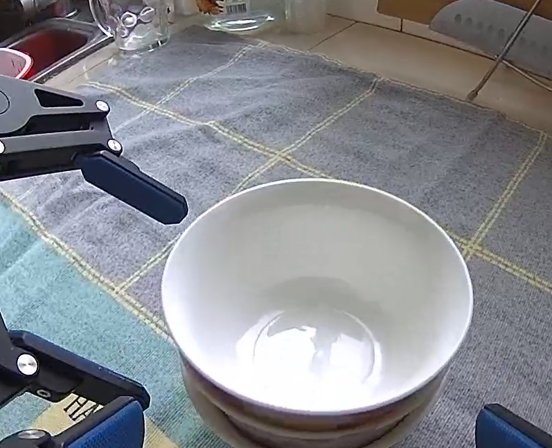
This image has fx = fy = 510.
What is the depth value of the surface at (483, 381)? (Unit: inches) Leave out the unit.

8.8

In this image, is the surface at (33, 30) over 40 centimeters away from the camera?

yes

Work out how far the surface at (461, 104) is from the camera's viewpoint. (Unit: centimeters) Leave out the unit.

40.7

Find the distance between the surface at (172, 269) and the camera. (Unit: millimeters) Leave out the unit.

181

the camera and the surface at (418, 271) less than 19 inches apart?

yes

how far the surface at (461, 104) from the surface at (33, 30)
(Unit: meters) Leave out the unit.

0.619

